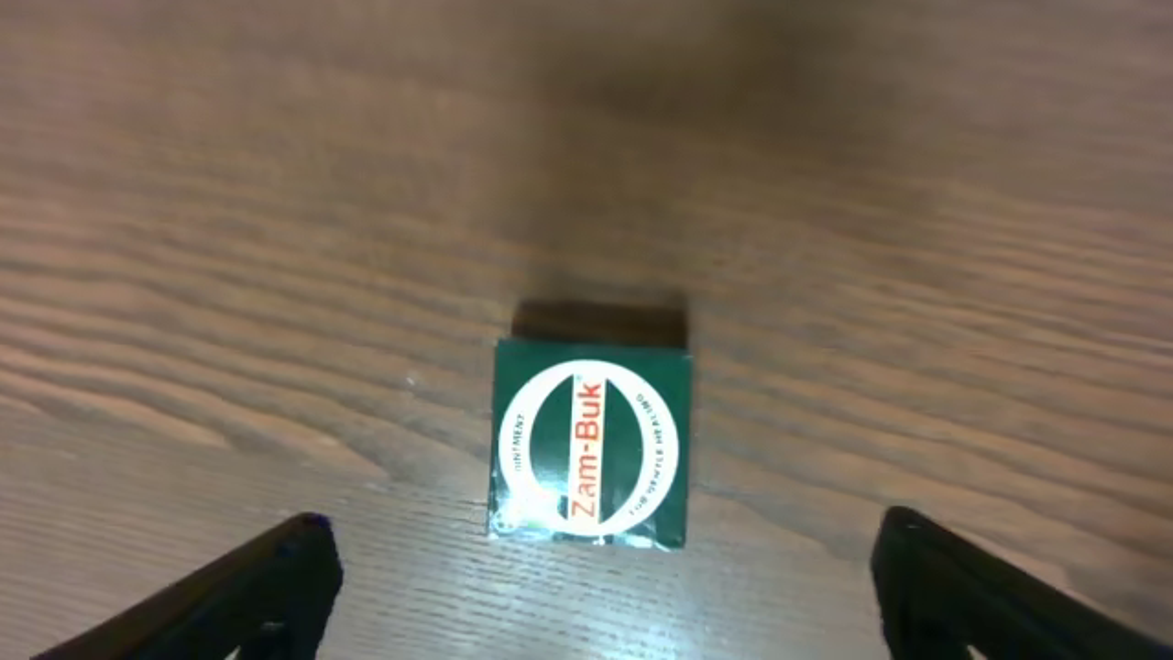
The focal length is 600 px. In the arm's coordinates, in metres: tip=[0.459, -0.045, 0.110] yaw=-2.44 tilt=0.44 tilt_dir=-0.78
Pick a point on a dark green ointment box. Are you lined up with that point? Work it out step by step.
Dark green ointment box: at (589, 477)
Where the gripper would land: (600, 435)
Offset right in the image ~ -0.003 m
Offset up in the image ~ -0.014 m
Image right, in the arm's axes = (cos(yaw), sin(yaw)) = (cos(-2.44), sin(-2.44)) = (-0.764, -0.645)
Image up, in the arm's axes = (-sin(yaw), cos(yaw)) = (0.645, -0.764)
Move = offset right * image right + offset up * image up = -0.003 * (-0.764, -0.645) + (-0.014) * (0.645, -0.764) = (-0.007, 0.013) m
Target = tip + move = (0.459, -0.045) + (-0.007, 0.013) = (0.452, -0.032) m
Length of the move = sqrt((-0.007)**2 + 0.013**2) = 0.015 m
Lined up (within 0.02 m)? 0.015 < 0.02, so yes
